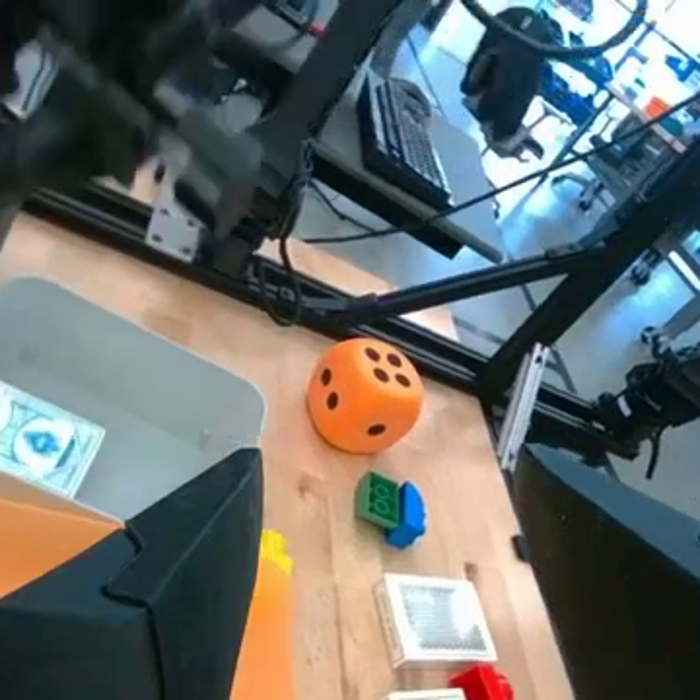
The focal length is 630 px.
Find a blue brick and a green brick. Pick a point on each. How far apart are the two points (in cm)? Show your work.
Blue brick: at (403, 535), depth ≈ 53.1 cm
Green brick: at (376, 504), depth ≈ 53.5 cm
Difference across the image ≈ 3.4 cm
Depth difference = 53.5 - 53.1 = 0.4 cm
Total distance = √(difference across the image² + depth difference²) = √(3.4² + 0.4²) = 3.4 cm
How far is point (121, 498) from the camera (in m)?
0.431
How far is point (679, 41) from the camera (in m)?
4.492
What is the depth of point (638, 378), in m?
0.869
